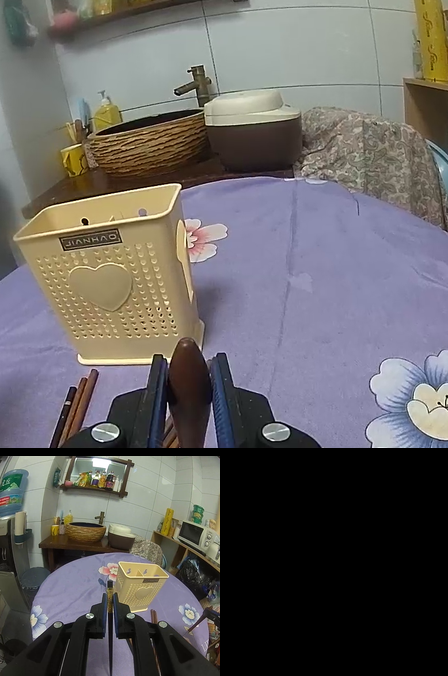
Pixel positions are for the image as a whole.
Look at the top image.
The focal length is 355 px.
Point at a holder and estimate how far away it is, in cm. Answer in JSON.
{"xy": [109, 272], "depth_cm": 28.2}
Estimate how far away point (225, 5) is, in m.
0.952
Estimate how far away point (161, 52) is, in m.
1.081
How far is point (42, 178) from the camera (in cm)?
109.5
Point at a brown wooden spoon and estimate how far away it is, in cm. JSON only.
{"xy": [190, 404], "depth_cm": 11.3}
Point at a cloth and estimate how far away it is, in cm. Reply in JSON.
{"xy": [332, 272], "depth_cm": 40.1}
